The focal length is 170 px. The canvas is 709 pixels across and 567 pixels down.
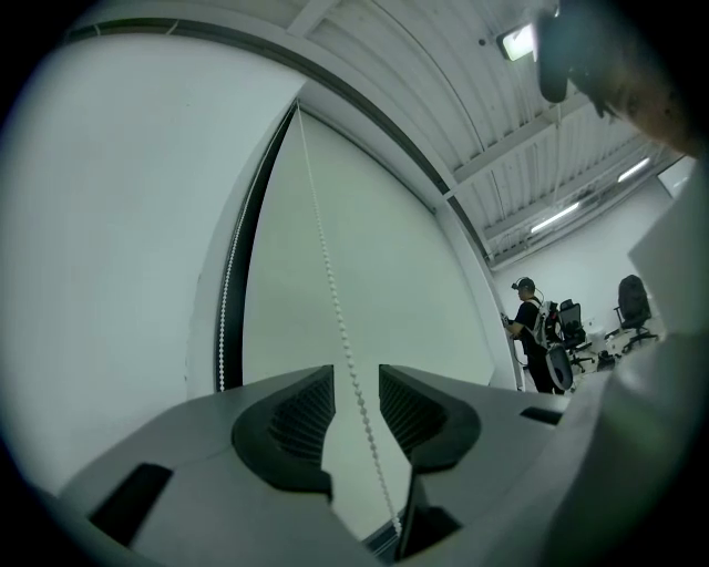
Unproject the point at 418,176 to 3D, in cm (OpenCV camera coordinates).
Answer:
(49.4, -82.2, 110.7)

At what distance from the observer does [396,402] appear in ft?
0.260

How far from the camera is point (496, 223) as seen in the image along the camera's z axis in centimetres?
208.9

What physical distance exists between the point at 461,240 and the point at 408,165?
752mm

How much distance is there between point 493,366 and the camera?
922 mm

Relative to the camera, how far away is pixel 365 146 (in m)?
0.829

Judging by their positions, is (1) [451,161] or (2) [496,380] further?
(1) [451,161]

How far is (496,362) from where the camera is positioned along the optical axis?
36.10 inches

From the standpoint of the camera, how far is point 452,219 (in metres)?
1.325

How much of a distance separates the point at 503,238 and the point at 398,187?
112.28 inches

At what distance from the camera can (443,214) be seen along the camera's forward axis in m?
1.380

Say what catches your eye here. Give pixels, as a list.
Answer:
- chain (342, 328)
- person (533, 331)

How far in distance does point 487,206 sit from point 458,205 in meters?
0.685

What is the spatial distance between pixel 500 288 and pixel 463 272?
270.8cm

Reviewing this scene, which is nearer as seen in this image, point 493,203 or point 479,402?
point 479,402

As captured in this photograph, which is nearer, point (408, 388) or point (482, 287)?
point (408, 388)

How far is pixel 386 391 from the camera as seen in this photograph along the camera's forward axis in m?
0.091

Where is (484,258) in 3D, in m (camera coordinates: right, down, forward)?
(2.550, -0.482, 2.748)
